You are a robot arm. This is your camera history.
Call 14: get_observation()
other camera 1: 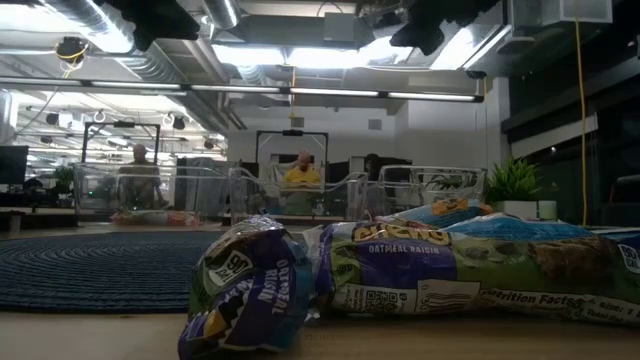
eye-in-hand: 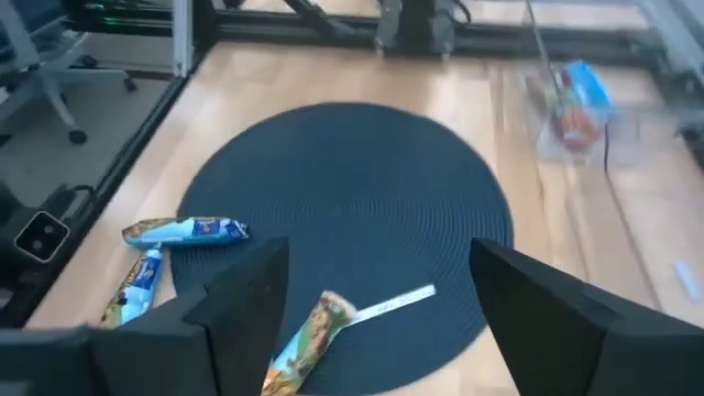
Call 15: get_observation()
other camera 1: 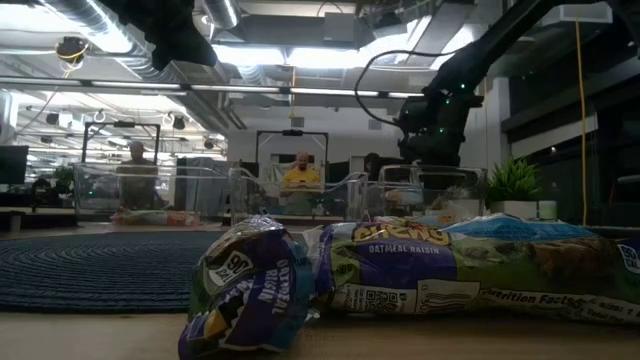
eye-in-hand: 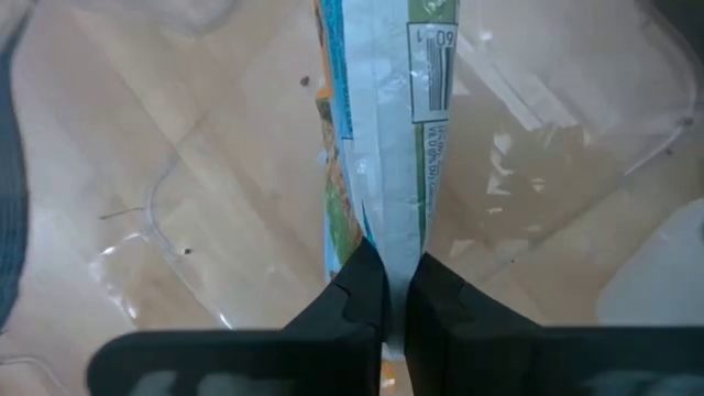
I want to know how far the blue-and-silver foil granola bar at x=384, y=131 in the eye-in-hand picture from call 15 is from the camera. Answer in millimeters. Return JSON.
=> {"result_mm": 74}
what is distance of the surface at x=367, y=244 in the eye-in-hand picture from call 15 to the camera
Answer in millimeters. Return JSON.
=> {"result_mm": 96}
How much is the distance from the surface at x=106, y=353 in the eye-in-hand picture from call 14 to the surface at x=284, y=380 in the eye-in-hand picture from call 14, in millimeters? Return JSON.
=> {"result_mm": 275}
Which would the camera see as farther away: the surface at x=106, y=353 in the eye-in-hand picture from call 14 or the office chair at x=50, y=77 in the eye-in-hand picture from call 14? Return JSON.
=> {"result": "office chair at x=50, y=77 in the eye-in-hand picture from call 14"}
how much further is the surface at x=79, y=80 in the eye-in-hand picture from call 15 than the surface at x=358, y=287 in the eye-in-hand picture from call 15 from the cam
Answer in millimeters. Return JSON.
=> {"result_mm": 118}
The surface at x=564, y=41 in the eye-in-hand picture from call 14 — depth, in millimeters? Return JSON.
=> {"result_mm": 574}
